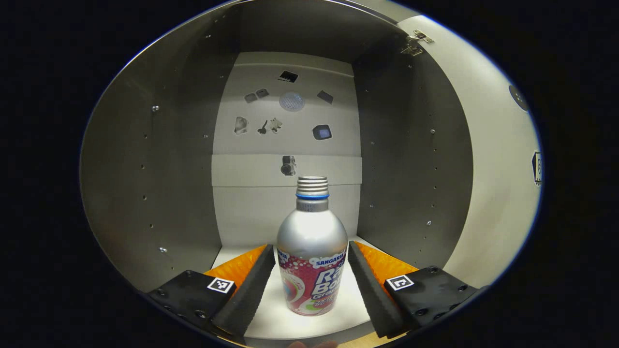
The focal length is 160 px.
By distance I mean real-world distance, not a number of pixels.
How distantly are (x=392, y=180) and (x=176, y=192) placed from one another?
36.5 cm

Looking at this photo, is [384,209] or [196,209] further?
[384,209]

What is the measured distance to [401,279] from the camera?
0.197ft

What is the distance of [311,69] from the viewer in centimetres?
34.5

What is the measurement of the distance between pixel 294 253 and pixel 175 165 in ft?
0.63

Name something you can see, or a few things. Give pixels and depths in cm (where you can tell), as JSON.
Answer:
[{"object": "cabinet shelf", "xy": [271, 321]}, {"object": "bottle", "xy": [313, 251], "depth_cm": 10.2}, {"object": "cabinet walls", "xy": [159, 183]}]

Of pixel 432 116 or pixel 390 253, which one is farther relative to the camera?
pixel 390 253

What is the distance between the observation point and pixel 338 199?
1.204 feet

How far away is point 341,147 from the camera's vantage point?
37.0cm

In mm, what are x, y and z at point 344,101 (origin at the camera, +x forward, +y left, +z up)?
(372, -100, 234)

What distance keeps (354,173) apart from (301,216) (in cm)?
28.2

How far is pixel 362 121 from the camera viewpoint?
364 millimetres

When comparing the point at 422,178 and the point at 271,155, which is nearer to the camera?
the point at 422,178

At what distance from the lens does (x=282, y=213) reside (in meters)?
0.33

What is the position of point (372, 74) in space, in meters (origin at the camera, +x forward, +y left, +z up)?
(0.285, -0.164, 0.296)

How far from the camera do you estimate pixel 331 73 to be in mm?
361

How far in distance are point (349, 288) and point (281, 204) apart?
0.24 meters

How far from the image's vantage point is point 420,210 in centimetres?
20.0
